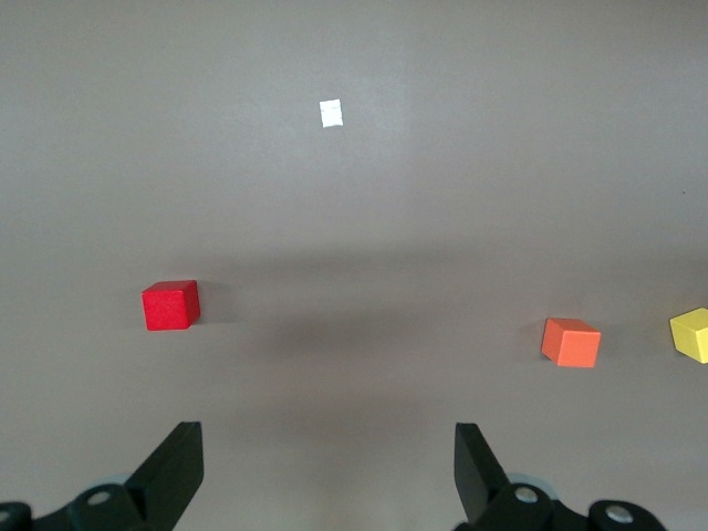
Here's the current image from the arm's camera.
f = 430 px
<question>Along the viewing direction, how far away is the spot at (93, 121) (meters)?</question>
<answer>0.502 m</answer>
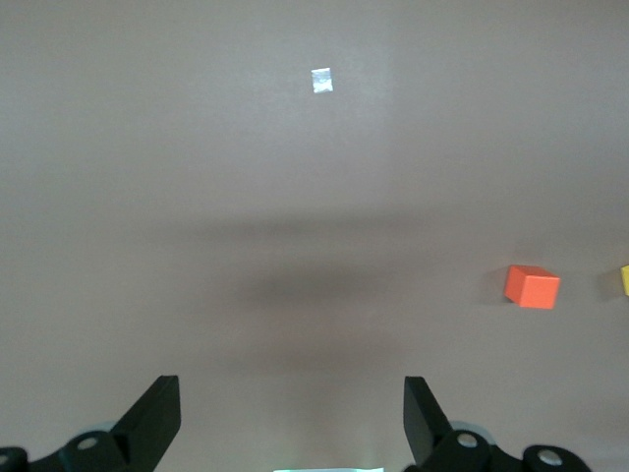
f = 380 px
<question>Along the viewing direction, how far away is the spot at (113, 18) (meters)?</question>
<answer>0.488 m</answer>
